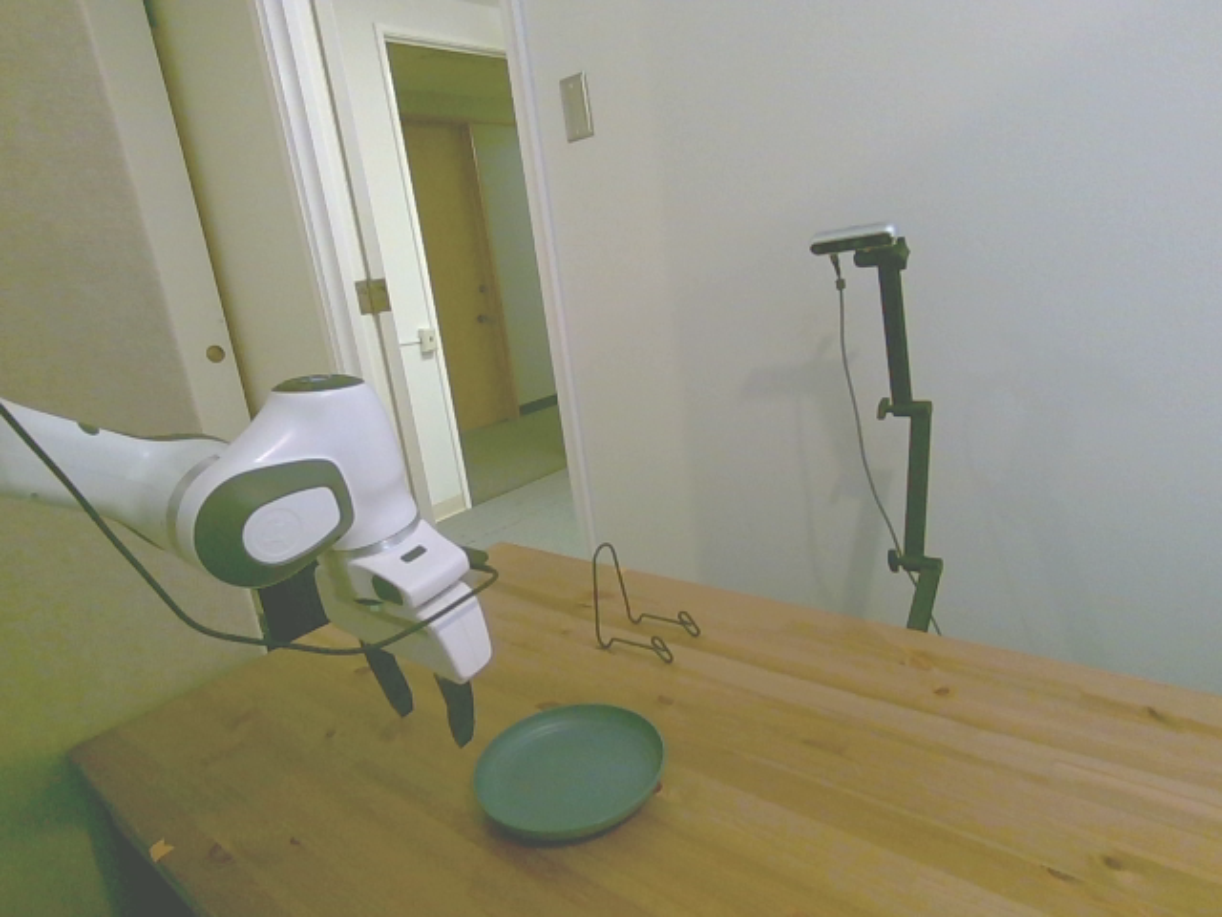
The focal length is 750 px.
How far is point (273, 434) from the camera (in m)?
0.541
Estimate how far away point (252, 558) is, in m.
0.513
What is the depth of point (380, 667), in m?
0.715
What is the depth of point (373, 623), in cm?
66.9
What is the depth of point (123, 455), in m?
0.555
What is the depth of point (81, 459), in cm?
53.1
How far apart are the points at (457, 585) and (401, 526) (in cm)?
6.6
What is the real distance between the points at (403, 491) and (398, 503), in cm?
1.2
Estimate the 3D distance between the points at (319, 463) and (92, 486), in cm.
16.2
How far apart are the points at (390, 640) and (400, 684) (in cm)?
9.1
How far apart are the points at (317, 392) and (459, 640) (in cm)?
22.1
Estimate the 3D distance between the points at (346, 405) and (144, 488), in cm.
16.3
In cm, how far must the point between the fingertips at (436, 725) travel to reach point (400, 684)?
5.3
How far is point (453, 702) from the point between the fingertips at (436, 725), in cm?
8.0
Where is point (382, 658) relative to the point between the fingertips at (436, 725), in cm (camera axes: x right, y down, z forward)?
-4.9, -6.6, -0.8
